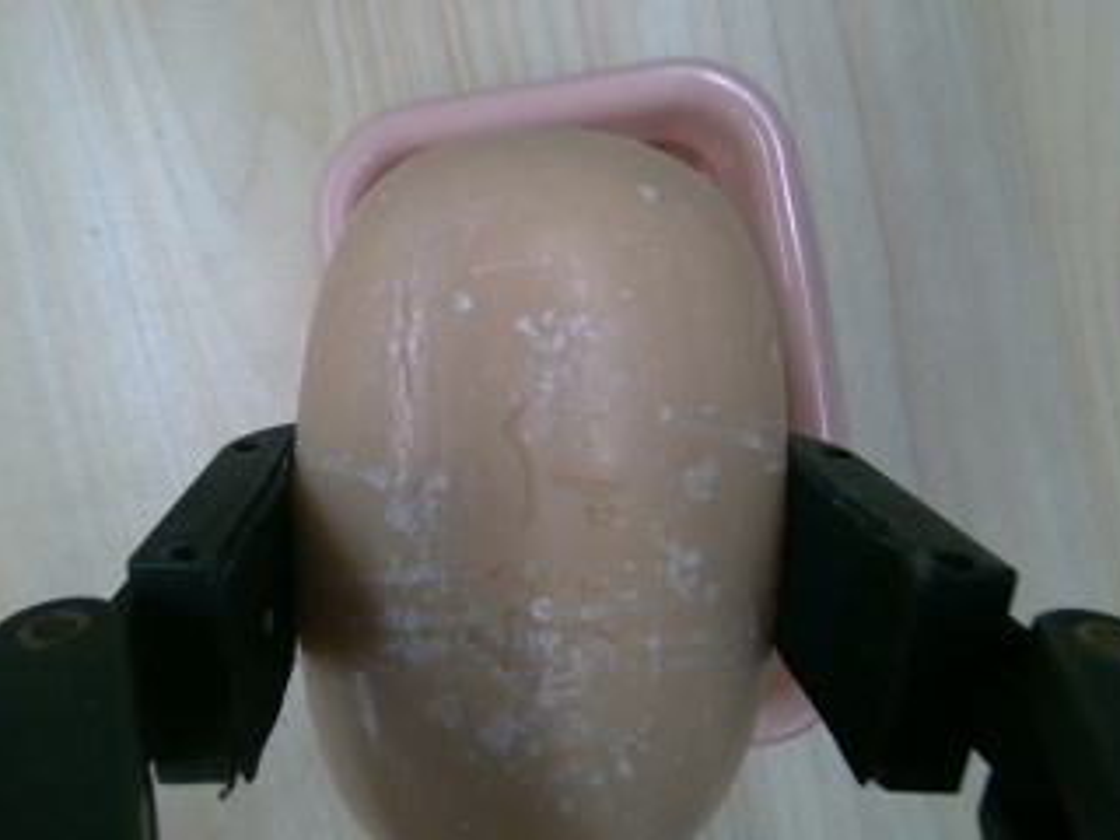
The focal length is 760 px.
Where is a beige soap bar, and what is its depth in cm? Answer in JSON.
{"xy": [537, 474], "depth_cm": 6.6}
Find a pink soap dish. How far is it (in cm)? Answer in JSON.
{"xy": [764, 194], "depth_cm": 12.6}
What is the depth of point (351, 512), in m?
0.07
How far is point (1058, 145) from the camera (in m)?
0.15
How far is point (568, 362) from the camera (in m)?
0.07
